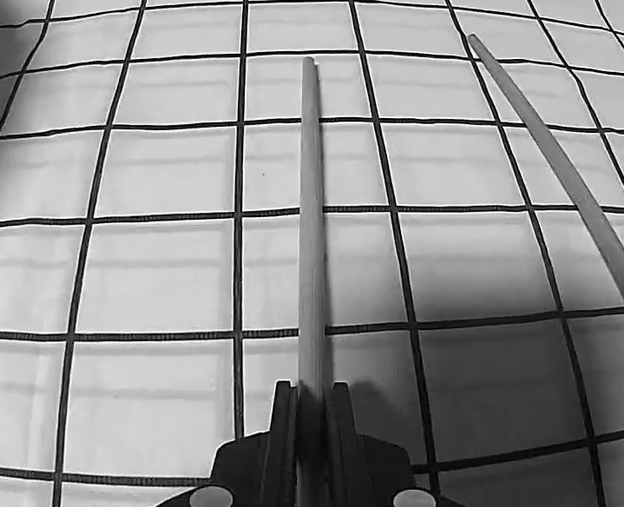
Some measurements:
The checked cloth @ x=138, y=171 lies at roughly 16.6 centimetres from the camera.
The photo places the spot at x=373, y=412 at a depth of 12.9 centimetres.
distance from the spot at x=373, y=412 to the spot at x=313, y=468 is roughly 2.1 centimetres
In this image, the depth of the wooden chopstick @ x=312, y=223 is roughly 15.6 centimetres.
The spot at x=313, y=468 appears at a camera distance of 12.0 centimetres.
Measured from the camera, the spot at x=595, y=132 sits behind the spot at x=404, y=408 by 5.8 centimetres.
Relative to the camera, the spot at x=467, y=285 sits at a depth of 15.0 centimetres.
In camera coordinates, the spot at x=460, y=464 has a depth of 12.3 centimetres.
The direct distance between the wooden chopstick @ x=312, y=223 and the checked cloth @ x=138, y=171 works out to 6.0 centimetres.
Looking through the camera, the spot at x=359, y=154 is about 17.4 centimetres away.
